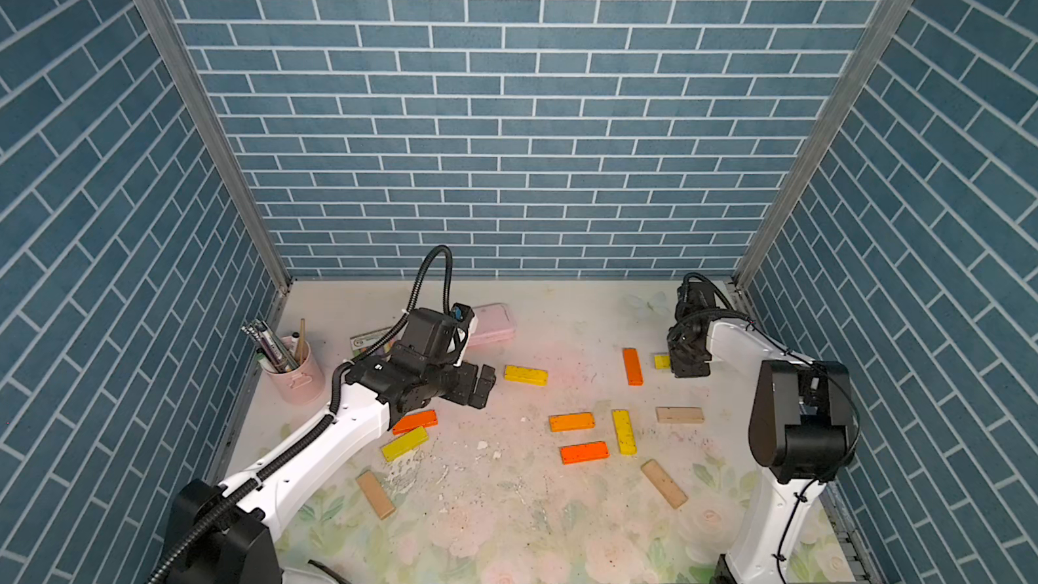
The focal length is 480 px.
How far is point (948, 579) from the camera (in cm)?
71.6
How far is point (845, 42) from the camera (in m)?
0.848
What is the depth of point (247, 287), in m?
1.109
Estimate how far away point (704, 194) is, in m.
1.085
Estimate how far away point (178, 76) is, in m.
0.851
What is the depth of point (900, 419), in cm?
79.3
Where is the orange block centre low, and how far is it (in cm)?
(588, 451), 93.8 cm
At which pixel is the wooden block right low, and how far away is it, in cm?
(672, 494), 88.4 cm
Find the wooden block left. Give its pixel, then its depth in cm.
(379, 501), 87.7 cm
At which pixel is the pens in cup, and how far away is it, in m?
(278, 356), 0.943 m
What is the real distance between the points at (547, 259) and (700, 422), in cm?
51.7
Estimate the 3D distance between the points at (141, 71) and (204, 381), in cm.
54.5
